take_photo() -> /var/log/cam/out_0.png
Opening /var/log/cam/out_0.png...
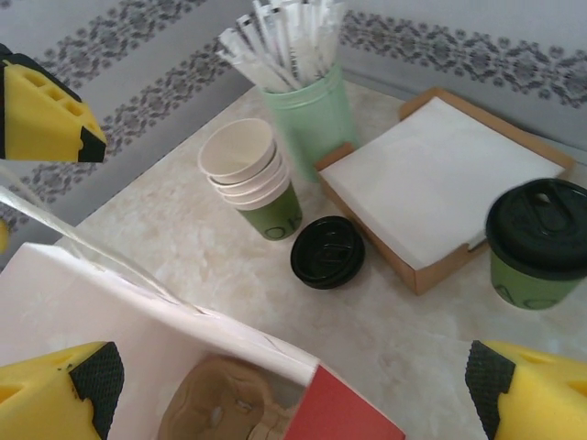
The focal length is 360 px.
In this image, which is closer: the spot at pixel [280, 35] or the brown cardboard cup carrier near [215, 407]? the brown cardboard cup carrier near [215, 407]
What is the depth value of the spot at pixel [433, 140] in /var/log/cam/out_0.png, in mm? 461 millimeters
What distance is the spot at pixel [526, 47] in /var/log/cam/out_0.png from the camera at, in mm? 424 millimeters
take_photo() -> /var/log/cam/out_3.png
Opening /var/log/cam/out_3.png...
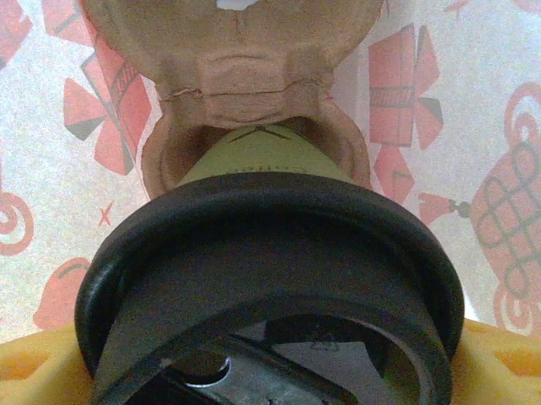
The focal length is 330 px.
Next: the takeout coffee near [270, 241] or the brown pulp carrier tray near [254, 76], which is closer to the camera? the takeout coffee
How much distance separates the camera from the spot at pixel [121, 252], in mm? 67 millimeters
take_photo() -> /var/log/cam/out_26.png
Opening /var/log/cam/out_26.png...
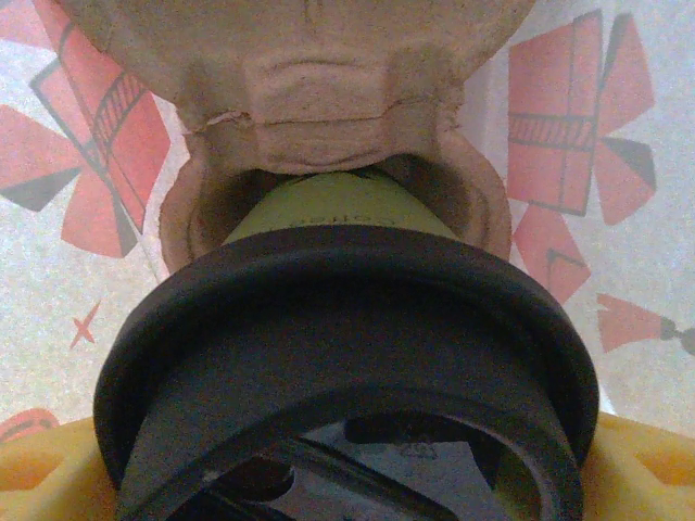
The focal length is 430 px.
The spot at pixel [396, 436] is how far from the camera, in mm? 73 millimeters
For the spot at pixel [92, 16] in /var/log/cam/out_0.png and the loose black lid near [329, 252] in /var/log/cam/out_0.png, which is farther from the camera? the spot at pixel [92, 16] in /var/log/cam/out_0.png
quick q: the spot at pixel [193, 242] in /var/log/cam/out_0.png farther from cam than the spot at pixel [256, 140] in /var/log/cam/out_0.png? yes
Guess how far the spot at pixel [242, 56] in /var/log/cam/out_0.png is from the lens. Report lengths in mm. 400 millimeters
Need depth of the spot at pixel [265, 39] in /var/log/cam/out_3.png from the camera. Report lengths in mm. 140 millimeters
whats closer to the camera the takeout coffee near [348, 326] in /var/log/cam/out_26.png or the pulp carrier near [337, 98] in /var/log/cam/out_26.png the takeout coffee
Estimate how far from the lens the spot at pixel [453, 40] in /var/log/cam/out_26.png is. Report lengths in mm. 101 millimeters
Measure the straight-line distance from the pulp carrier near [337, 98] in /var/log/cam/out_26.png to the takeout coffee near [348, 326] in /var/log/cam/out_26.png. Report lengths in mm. 68 millimeters
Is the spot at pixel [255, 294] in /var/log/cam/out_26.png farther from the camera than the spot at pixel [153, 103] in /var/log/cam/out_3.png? no
